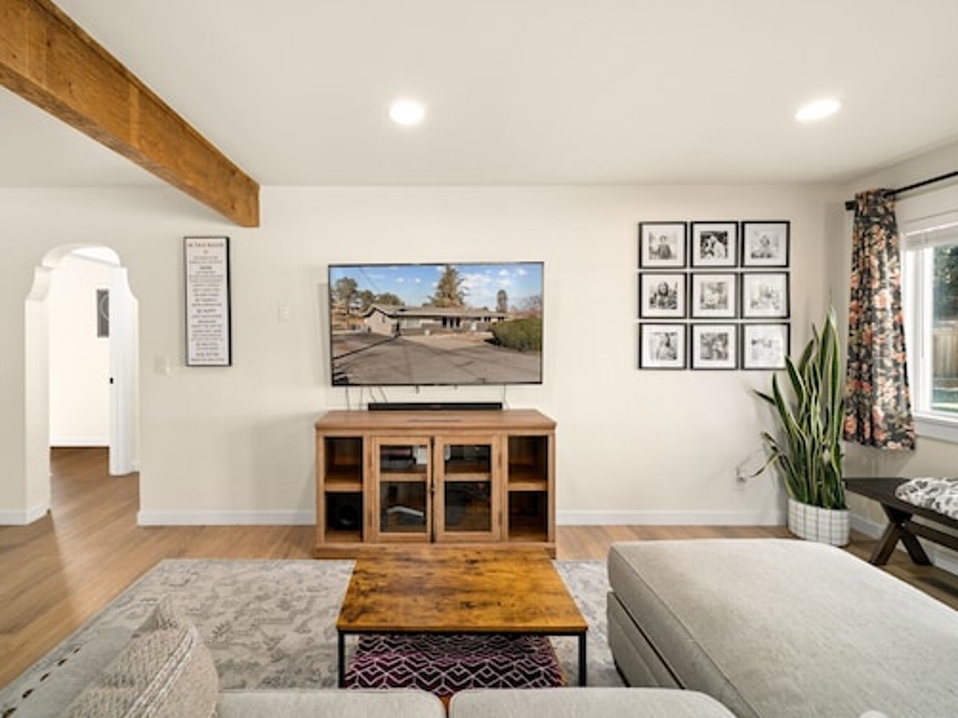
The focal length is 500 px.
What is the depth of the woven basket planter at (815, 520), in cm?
311.9
